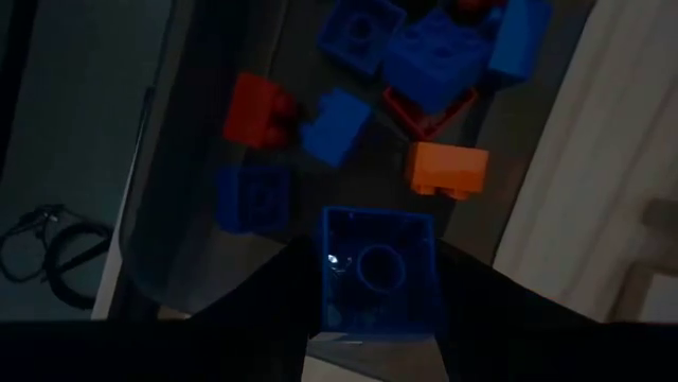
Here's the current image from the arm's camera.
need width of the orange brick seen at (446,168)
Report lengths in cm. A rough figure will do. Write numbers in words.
Two centimetres.

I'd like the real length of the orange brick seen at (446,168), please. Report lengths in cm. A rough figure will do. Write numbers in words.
Three centimetres.

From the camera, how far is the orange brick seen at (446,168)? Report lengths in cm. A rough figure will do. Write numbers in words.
Fifteen centimetres.

